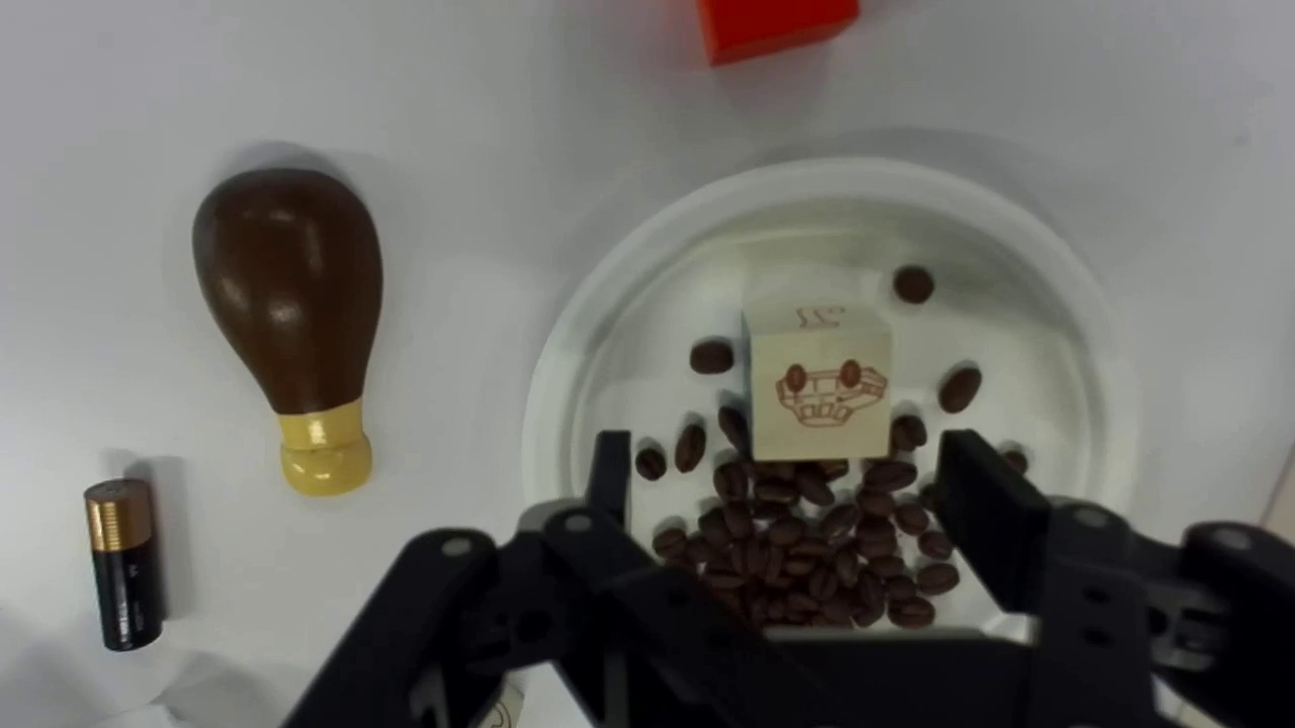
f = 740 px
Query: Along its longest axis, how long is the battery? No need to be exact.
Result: 5 cm
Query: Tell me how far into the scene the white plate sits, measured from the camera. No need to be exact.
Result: 19 cm
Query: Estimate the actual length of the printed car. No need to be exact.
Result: 2 cm
